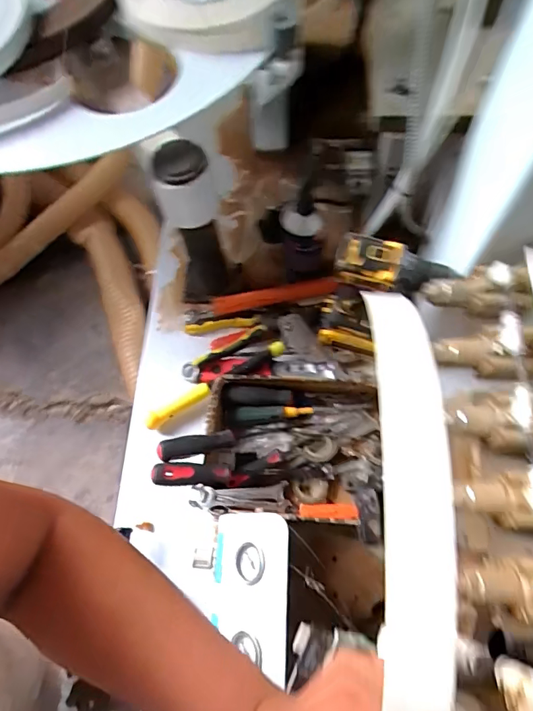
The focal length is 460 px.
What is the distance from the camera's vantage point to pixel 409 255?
56.6 centimetres

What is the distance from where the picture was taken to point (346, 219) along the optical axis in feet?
2.85

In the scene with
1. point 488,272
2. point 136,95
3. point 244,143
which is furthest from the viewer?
point 244,143

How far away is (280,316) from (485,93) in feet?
1.35

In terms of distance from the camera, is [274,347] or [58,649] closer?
[58,649]

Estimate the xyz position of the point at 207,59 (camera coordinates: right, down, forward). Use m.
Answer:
(-0.068, -0.343, 0.532)

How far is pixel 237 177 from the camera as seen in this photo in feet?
3.04

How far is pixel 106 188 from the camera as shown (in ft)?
4.55

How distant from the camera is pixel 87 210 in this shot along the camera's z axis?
1.44 meters

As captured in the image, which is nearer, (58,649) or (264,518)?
(58,649)

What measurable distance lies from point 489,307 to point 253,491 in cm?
40.1

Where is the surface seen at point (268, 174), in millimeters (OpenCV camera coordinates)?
(3, -353, 895)

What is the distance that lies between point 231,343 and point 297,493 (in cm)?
27.1

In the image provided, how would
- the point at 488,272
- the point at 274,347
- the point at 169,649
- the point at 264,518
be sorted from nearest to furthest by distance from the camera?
the point at 169,649 → the point at 488,272 → the point at 264,518 → the point at 274,347

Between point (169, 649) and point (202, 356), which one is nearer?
point (169, 649)

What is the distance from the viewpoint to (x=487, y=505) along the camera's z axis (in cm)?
41.3

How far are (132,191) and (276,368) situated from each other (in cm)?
87.7

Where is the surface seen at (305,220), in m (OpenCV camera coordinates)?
(0.056, -0.197, 0.670)

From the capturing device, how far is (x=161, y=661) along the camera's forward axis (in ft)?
0.94

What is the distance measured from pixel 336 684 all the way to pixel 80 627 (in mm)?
173

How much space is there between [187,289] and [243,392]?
0.23m

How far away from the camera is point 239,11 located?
21.21 inches

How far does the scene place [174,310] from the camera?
2.732 ft
